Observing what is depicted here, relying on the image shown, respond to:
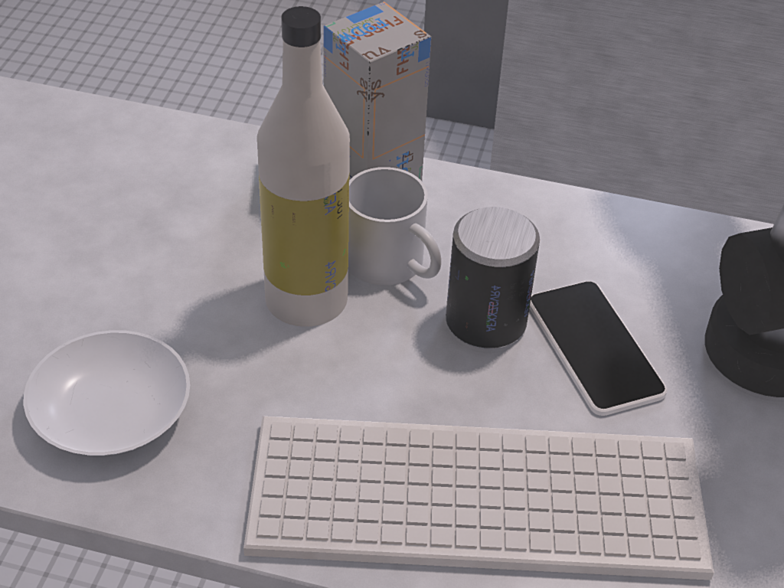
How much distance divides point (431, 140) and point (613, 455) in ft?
6.138

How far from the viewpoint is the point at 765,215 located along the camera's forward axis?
2.444 meters

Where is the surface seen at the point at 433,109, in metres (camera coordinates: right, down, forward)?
(0.093, -0.411, 2.903)

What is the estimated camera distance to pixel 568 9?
2.249m

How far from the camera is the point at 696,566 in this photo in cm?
98.8

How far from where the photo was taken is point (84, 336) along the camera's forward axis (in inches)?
44.02

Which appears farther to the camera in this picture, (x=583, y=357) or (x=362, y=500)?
(x=583, y=357)

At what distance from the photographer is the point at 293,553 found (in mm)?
991

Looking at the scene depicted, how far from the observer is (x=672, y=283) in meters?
1.225

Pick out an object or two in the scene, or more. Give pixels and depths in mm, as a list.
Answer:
- bowl [106, 393]: 1102 mm
- bottle [304, 184]: 1052 mm

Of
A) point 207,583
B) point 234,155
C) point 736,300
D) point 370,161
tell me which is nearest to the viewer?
point 736,300

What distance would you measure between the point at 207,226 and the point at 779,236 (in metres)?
0.536

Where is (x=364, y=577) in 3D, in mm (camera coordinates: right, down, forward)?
(-21, 216, 988)

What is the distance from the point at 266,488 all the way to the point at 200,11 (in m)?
2.363

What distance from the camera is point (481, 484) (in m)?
1.032

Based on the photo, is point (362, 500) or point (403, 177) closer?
point (362, 500)

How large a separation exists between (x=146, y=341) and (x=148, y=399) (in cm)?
5.3

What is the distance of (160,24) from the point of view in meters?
3.150
